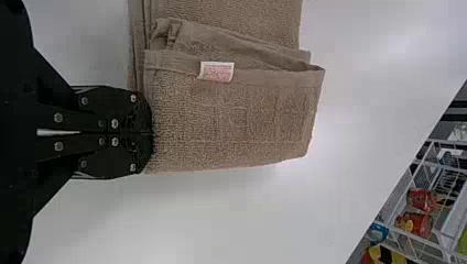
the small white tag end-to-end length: 3 cm
